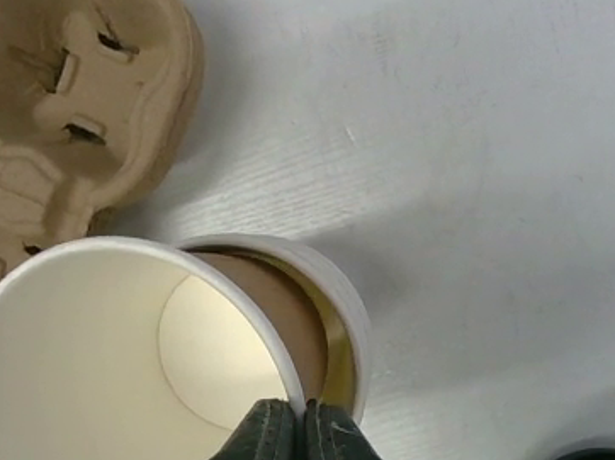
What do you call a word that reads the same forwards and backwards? A palindrome
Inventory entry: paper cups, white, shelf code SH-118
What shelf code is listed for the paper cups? The shelf code listed for the paper cups is SH-118.
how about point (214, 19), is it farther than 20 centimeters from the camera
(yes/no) yes
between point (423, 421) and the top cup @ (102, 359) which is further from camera point (423, 421)
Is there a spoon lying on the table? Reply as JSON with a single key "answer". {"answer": "no"}
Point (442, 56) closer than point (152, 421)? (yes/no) no
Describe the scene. A black gripper is at the rim of an empty paper cup, which is tilted and partly covers another cup. A brown molded drink carrier sits nearby on a pale table. Part of a dark rounded object shows at the lower right corner.
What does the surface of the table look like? It is a pale surface with fine streaks and a few small scuffs.
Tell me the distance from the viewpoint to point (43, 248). 31.2 centimeters
